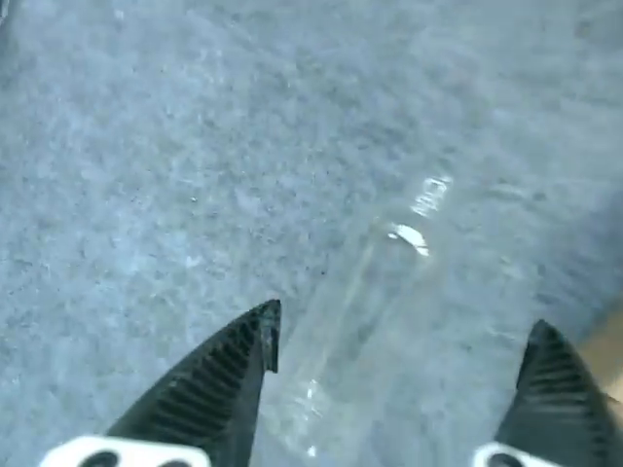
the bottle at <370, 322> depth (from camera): 0.18 m.
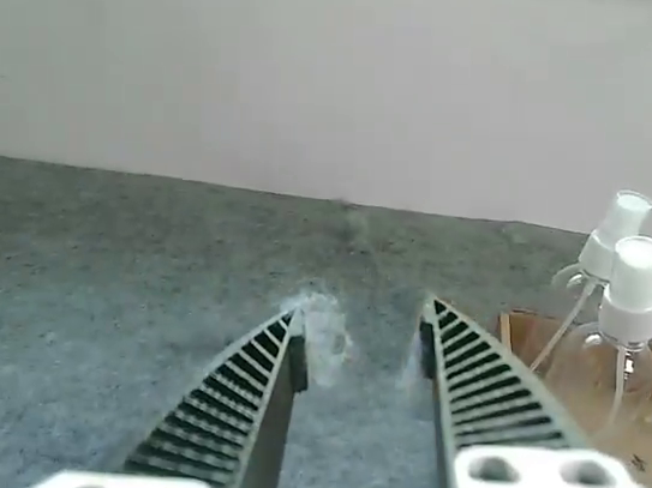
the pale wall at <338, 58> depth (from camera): 0.46 m.
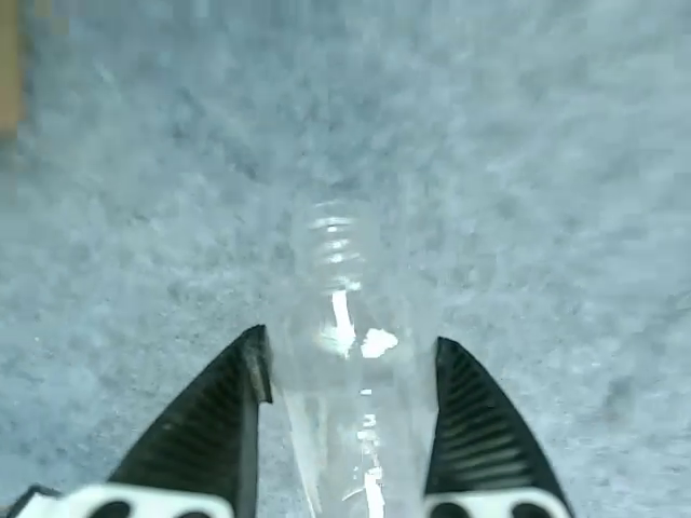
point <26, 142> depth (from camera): 0.15 m.
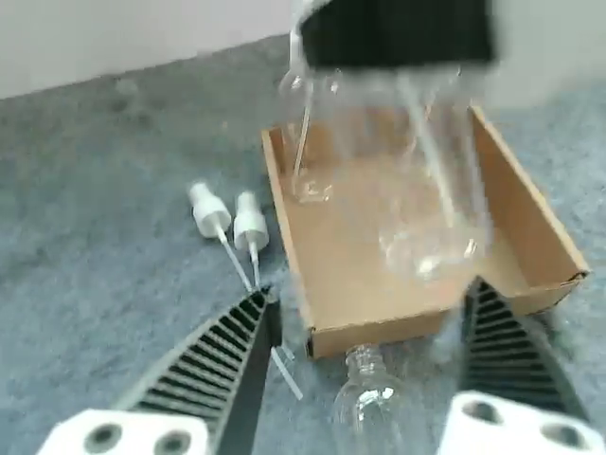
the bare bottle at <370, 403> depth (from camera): 0.23 m.
